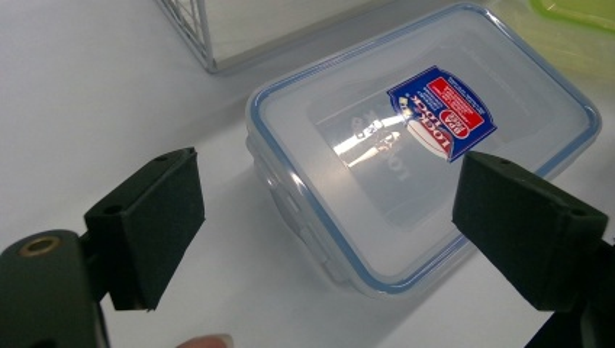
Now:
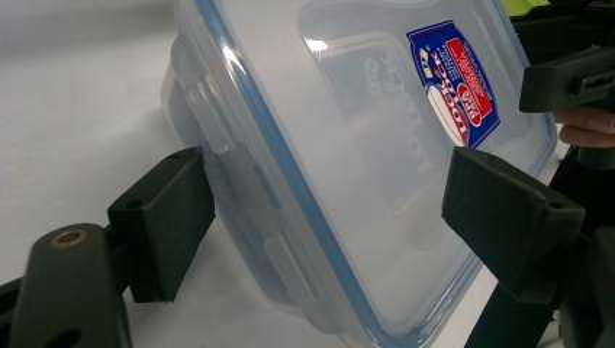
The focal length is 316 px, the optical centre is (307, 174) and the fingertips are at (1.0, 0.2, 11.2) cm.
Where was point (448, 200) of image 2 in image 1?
[460, 206]
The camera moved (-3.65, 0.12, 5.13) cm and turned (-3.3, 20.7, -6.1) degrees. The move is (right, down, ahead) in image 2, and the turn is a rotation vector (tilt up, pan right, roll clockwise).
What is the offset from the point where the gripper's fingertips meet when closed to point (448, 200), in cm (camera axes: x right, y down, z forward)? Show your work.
In image 1: (460, 206)
Lens distortion: small
Corrected for the turn = (460, 206) rotated by (3.3, -20.7, 6.1) degrees = (332, 194)
Disparity in x = 332 - 448 = -116 px
Pixels from centre = 332 - 307 = 25 px
Depth = (focal length × move right - pixels from centre × move ahead) / disparity = (316 × (-3.65) - 25 × 5.13) / (-116) = (-1153.4 - 128.25) / (-116) = -1281.65 / (-116) = 11.0 cm
Right of the camera = (x - centre x) × depth / focal length = (448 - 307) × 11.0 / 316 = 4.9 cm
Down from the camera = (y - centre y) × depth / focal length = (200 - 174) × 11.0 / 316 = 0.9 cm
From the fingertips = (right, down, depth) - fingertips = (4.9, 0.9, 11.0) - (1.0, 0.2, 11.2) = (3.9, 0.7, -0.2) cm
Between the fingers? maybe
